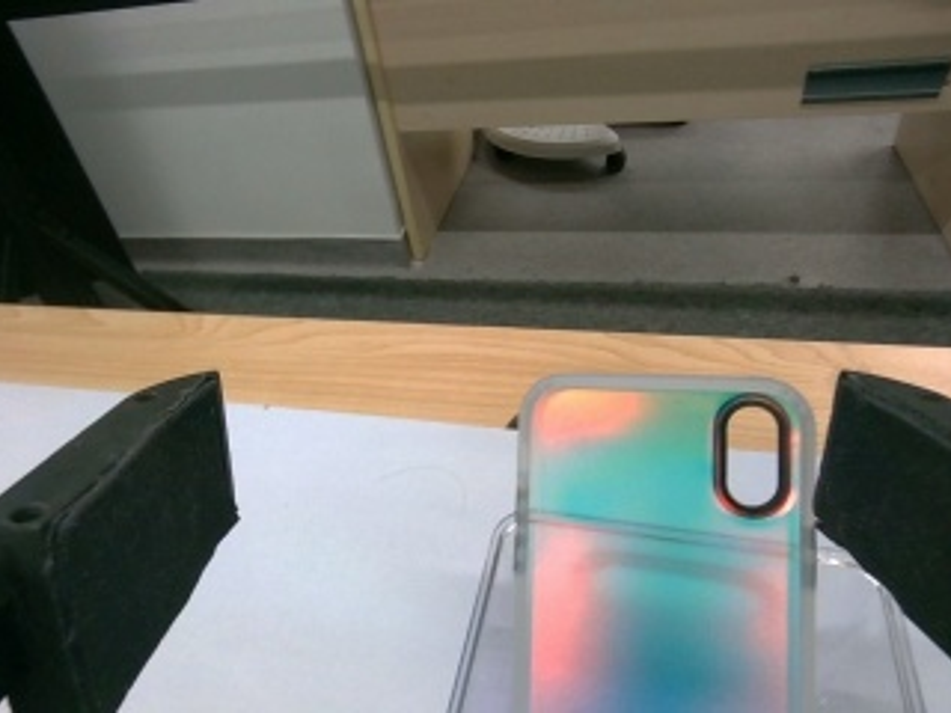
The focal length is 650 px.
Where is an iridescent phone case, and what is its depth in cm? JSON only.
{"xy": [664, 577], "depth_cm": 16.9}
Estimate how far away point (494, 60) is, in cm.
122.3
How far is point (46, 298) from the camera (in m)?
1.44
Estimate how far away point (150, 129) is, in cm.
148.1
